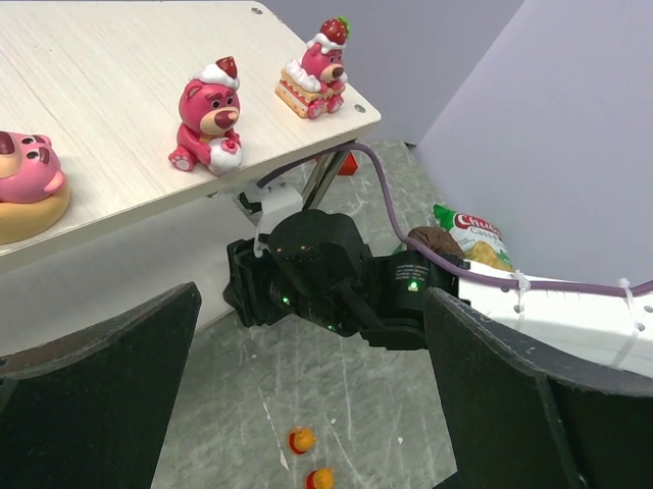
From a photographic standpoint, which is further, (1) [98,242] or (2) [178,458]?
(1) [98,242]

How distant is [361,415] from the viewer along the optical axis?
57.6cm

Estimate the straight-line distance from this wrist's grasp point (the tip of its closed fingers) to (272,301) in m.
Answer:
0.27

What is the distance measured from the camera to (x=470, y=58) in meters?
0.89

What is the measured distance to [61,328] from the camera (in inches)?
16.93

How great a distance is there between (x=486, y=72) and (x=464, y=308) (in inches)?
36.83

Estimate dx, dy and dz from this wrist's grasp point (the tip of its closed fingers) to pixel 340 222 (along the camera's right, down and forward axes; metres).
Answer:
(0.018, -0.037, 0.167)

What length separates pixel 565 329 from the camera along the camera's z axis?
0.30 meters

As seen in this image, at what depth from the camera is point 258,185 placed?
0.40m

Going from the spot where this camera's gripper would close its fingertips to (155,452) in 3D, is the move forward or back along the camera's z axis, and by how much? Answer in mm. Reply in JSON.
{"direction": "back", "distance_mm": 35}

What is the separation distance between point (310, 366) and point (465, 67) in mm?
752

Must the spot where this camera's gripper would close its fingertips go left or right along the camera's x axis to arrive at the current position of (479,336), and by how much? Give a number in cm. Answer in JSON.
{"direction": "right", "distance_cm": 4.3}

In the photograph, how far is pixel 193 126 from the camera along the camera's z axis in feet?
0.76

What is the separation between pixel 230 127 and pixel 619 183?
29.67 inches

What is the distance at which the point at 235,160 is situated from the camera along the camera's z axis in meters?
0.25

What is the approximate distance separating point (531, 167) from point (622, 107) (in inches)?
7.40

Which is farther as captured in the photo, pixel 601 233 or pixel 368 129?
pixel 601 233

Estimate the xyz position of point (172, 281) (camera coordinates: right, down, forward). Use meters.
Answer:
(-0.195, 0.045, 0.512)

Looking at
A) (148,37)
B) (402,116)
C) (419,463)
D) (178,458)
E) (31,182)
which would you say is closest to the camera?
(31,182)

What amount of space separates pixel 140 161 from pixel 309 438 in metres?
0.39

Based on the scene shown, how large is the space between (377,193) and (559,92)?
407 mm

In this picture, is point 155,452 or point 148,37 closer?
point 155,452

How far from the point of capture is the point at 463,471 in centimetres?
10.5

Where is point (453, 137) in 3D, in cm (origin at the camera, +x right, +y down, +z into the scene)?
(32.1, -27.6, 99.6)

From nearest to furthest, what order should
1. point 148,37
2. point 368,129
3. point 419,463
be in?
point 148,37 < point 368,129 < point 419,463

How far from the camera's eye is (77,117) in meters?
0.24

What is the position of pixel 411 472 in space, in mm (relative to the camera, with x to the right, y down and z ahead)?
(121, 316, 555)
